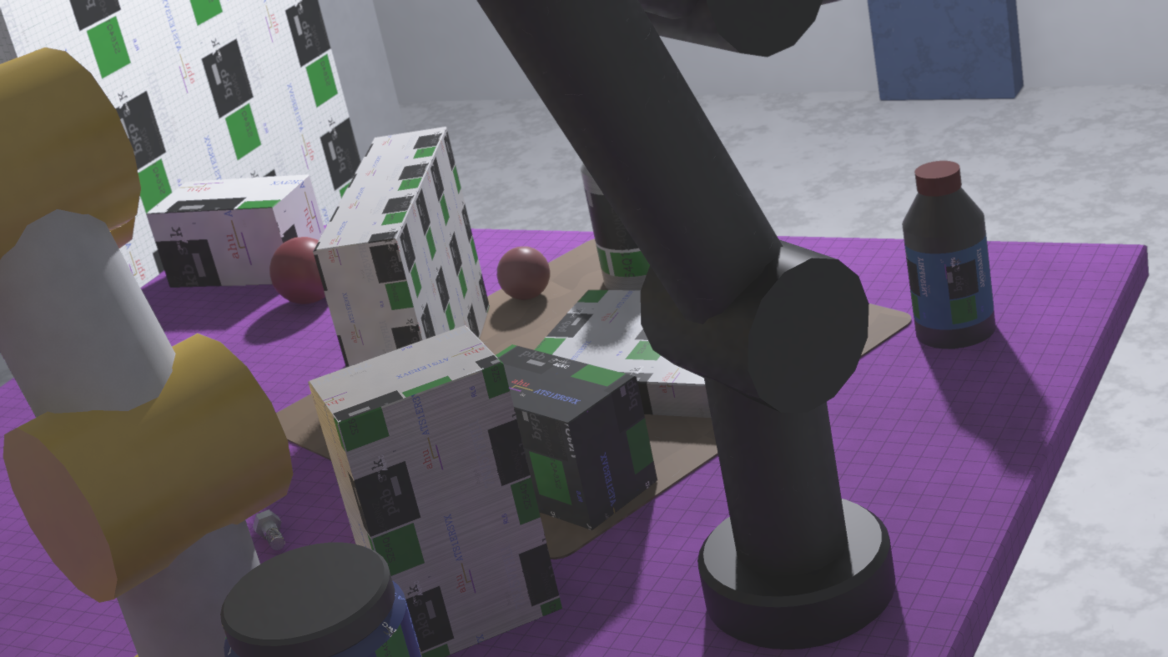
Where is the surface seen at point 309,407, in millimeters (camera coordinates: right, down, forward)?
(-205, 59, 1329)

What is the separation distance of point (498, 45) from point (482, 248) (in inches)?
108.49

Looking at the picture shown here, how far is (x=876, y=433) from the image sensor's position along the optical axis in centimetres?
114.1

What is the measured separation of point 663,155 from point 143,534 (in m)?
0.315

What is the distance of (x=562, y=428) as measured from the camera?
3.518 feet

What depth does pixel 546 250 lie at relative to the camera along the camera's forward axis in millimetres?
1512

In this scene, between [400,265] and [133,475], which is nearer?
[133,475]

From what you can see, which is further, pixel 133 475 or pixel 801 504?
pixel 801 504

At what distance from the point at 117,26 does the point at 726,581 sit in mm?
1738

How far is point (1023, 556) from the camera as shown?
7.377 ft

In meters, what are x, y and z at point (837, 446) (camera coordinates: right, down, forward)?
(0.162, 0.075, 1.137)

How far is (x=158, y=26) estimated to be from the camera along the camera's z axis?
2520mm

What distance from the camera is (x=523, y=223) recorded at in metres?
3.569

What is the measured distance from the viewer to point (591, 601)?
1036 mm

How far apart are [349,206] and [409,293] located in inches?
3.72

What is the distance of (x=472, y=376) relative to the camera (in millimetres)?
959

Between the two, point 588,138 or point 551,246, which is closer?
point 588,138

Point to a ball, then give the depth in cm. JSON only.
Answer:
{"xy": [297, 271], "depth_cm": 147.2}
